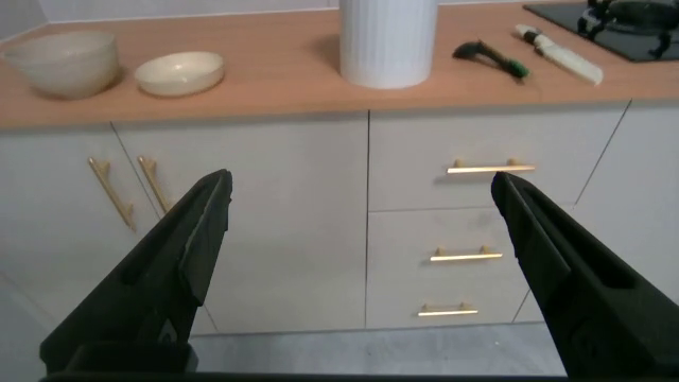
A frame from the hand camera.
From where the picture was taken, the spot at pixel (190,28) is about 31.4in away.
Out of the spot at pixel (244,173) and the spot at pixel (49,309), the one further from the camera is the spot at pixel (49,309).
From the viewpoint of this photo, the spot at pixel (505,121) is 20.2in away.
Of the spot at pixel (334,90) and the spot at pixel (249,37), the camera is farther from the spot at pixel (249,37).
